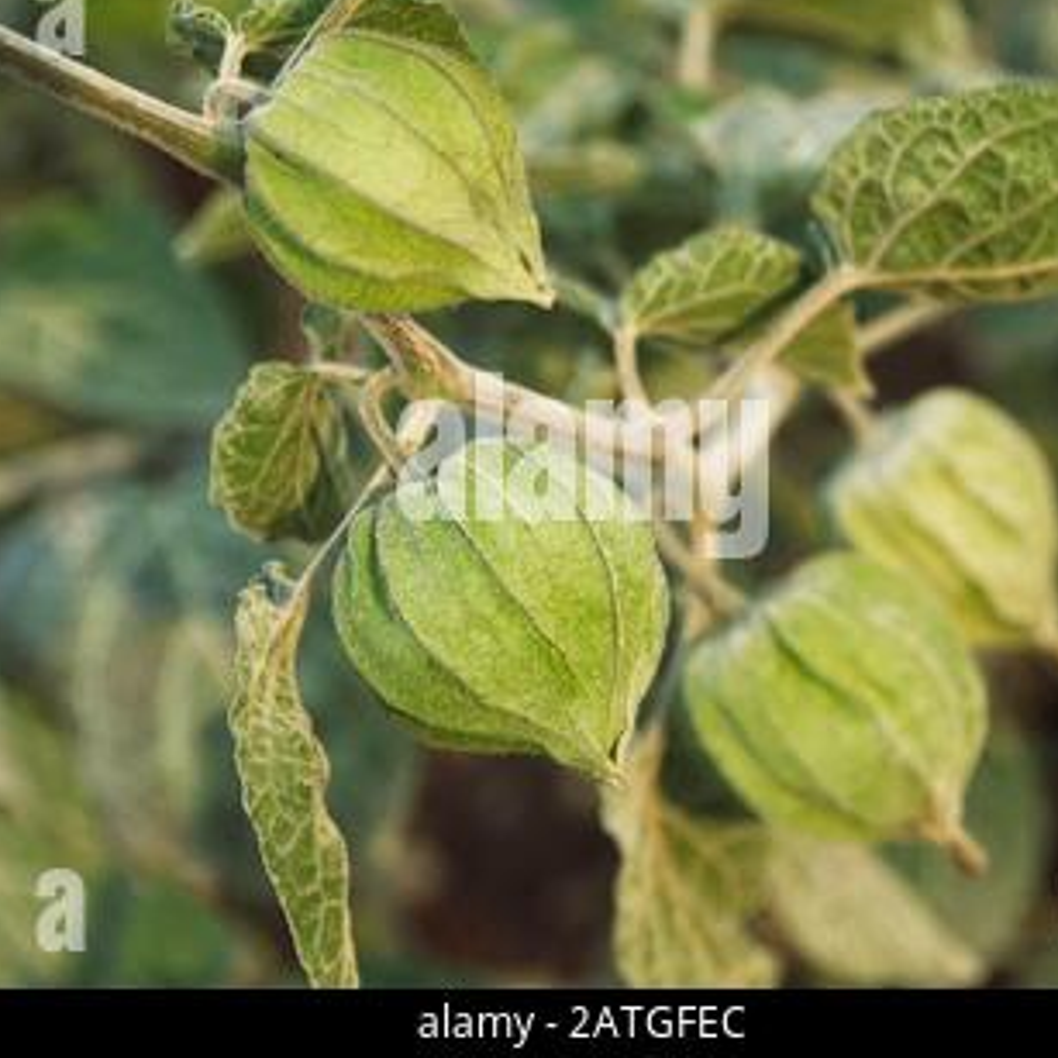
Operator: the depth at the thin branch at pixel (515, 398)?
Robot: 13.3 in.
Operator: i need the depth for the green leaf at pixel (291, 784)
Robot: 12.8 in.
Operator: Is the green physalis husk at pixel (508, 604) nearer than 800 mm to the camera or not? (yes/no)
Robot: Yes.
